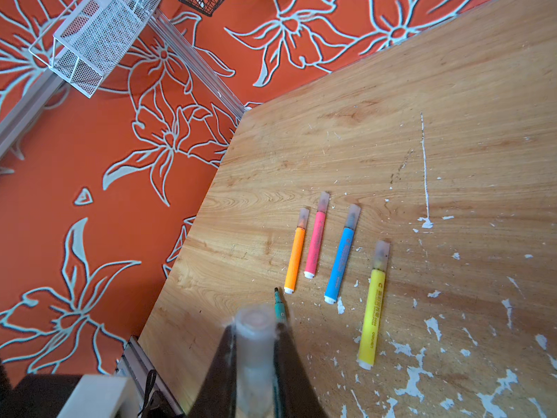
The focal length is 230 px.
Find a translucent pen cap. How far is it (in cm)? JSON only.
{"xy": [380, 258], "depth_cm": 28.5}
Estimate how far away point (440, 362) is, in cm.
21.8
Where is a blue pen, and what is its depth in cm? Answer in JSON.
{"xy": [352, 216], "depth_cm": 33.8}
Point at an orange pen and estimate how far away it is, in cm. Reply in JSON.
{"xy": [295, 260], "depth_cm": 36.8}
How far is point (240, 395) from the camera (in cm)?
8.4
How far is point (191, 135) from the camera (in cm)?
73.6
